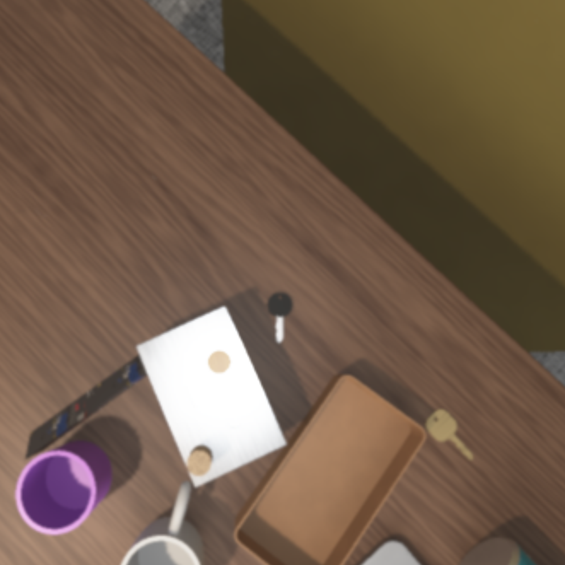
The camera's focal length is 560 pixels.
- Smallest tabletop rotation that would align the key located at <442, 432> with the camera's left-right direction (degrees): 48
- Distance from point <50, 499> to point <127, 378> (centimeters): 14.2
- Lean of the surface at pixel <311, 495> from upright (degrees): 90
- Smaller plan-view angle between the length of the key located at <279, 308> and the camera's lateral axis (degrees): 74
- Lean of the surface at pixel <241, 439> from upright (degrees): 90
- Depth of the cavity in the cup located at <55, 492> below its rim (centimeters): 6.6
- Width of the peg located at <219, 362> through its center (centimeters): 2.3
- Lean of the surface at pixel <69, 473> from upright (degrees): 90
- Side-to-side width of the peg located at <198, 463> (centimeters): 2.1
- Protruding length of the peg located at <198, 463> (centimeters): 3.3
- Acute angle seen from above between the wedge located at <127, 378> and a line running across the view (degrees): 37
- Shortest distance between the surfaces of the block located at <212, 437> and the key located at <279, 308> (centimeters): 3.6
